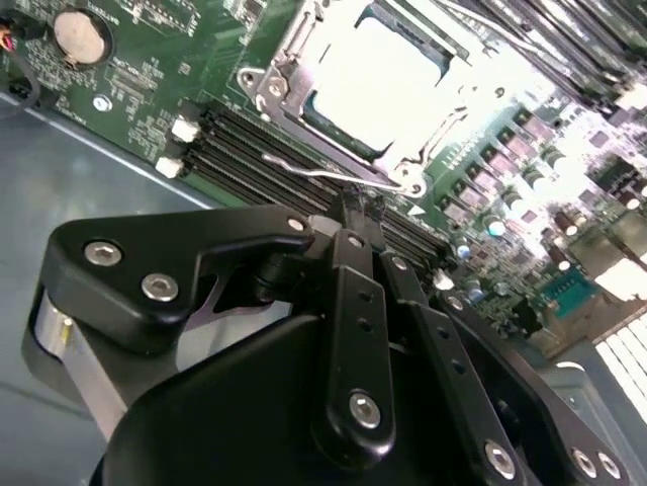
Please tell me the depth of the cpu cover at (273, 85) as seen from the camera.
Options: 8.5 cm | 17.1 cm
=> 17.1 cm
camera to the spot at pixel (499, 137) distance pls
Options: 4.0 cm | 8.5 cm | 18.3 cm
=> 18.3 cm
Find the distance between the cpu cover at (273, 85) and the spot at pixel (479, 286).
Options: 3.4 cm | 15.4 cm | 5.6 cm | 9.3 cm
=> 15.4 cm
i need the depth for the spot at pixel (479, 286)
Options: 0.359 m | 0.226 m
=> 0.226 m
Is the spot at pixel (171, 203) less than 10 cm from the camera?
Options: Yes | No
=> No
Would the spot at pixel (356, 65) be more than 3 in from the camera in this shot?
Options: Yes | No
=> Yes
